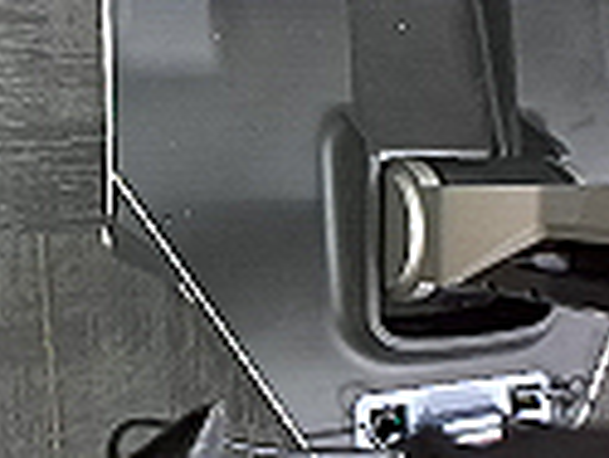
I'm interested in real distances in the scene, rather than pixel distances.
Say how far the spot at (129, 65) is from the spot at (216, 114).
Answer: 3.3 inches
In this picture, how far from the camera is the spot at (216, 114)?
Answer: 15.4 inches
Who's farther from the camera here, the spot at (596, 324) or the spot at (129, 65)?
Answer: the spot at (596, 324)
The spot at (148, 56) and the spot at (528, 129): which is further from the camera?
Answer: the spot at (528, 129)
Estimate the distance from the camera to the spot at (445, 95).
Answer: 19.7 inches
30 inches — is the spot at (387, 406) closer than that to the camera?
Answer: yes
I'd like to know the distance between the spot at (387, 406) and the spot at (596, 324).
Answer: 10.7 inches
